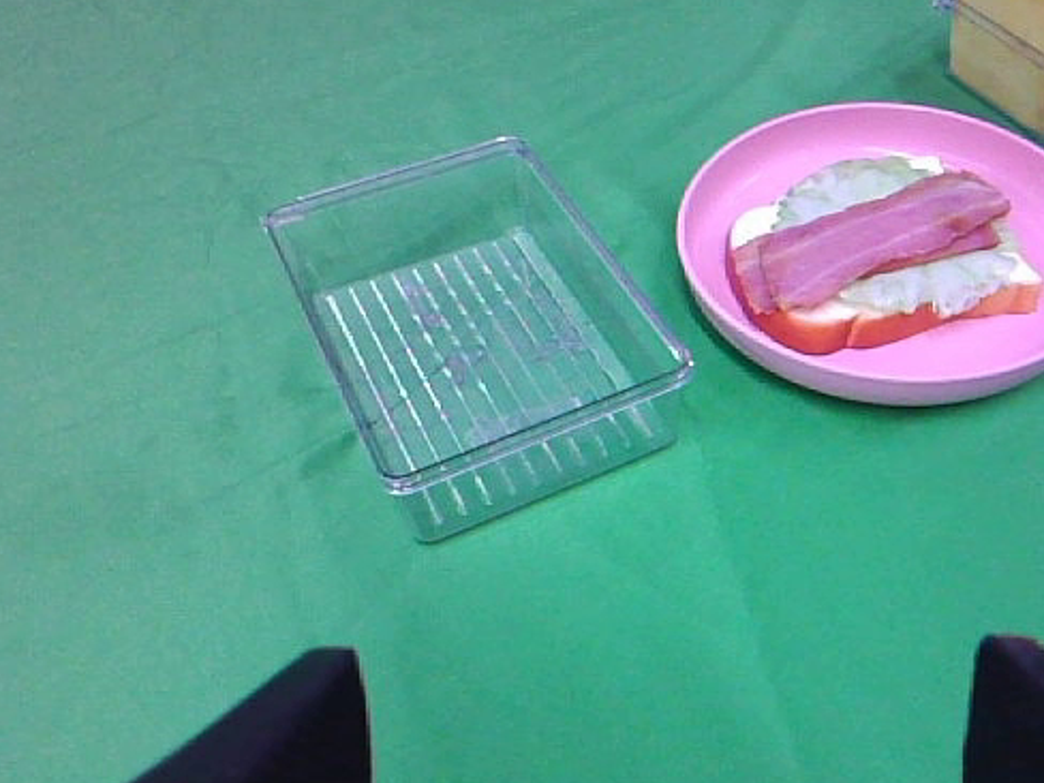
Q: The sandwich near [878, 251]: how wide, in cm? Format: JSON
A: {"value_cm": 14.1}
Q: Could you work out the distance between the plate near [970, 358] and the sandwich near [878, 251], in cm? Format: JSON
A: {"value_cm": 6.6}
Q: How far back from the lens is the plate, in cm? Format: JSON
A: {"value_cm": 49.4}
